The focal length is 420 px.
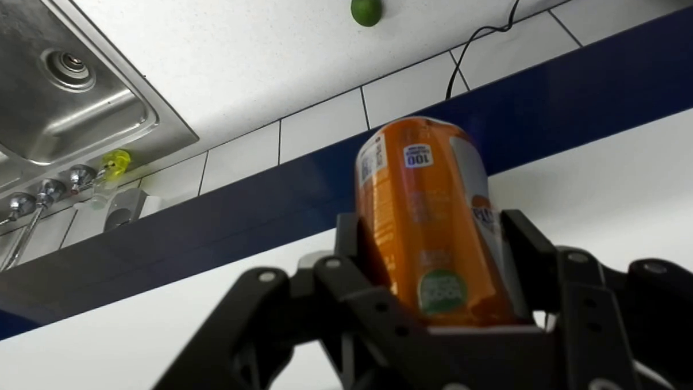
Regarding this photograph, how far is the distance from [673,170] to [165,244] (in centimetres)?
31.4

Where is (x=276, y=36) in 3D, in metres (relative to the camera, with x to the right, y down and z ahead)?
(-0.139, -0.312, 0.826)

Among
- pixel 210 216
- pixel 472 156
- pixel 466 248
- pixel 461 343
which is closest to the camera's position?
pixel 461 343

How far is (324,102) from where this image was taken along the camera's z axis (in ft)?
3.108

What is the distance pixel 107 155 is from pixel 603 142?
1.058 m

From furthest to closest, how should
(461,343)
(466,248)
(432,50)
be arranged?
1. (432,50)
2. (466,248)
3. (461,343)

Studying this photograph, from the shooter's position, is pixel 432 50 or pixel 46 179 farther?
pixel 46 179

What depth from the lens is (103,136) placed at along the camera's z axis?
39.53 inches

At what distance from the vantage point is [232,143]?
0.997 meters

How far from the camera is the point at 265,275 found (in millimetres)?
119

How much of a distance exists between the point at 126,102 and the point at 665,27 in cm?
106.1

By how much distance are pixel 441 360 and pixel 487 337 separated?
2.1 centimetres

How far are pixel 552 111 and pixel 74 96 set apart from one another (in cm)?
113.4

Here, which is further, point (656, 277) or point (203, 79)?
point (203, 79)

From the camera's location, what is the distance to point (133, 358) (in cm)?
33.6

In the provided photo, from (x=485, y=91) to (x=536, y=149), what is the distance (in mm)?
61

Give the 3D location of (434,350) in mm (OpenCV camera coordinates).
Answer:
(17, 29, 80)

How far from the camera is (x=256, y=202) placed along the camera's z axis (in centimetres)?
28.6

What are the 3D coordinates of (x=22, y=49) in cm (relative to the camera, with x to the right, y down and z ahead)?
(-71.8, -32.3, 93.7)

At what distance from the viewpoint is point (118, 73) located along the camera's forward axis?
857 millimetres

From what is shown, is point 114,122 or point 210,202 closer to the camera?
point 210,202

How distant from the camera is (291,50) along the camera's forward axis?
2.785ft

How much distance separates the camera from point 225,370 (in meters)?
0.084
